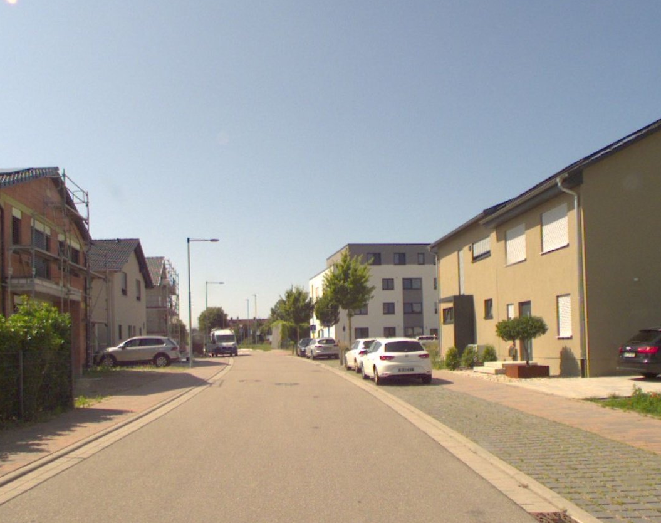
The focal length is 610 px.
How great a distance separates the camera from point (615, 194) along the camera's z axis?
764 inches

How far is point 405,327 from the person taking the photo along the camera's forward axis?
72777 mm

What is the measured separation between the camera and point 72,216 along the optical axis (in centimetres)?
2332

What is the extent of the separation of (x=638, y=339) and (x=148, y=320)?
3904cm

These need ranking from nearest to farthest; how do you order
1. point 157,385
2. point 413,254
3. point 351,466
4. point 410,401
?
point 351,466 → point 410,401 → point 157,385 → point 413,254

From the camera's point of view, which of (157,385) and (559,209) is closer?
(157,385)

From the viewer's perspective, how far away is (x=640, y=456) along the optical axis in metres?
7.43

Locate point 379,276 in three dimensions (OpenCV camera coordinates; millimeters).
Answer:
(5434, 2018, 72921)

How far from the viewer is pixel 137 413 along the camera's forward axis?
1156 centimetres

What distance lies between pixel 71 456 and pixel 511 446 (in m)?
5.86

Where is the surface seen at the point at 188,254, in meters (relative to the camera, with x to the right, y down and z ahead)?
(-7.24, -0.31, 30.11)

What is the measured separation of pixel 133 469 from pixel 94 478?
21.0 inches

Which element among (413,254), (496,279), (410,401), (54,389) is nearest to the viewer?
(54,389)

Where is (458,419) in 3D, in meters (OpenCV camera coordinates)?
(2.24, 2.83, 10.94)

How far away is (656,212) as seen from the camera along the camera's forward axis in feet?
64.0

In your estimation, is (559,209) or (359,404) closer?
(359,404)

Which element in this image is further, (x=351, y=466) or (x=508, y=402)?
(x=508, y=402)

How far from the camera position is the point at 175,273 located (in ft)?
186

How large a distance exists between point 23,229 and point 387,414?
1435 cm

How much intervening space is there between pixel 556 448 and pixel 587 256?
479 inches

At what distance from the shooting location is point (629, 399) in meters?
12.0

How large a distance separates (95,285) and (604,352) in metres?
25.0

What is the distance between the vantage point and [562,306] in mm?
20454
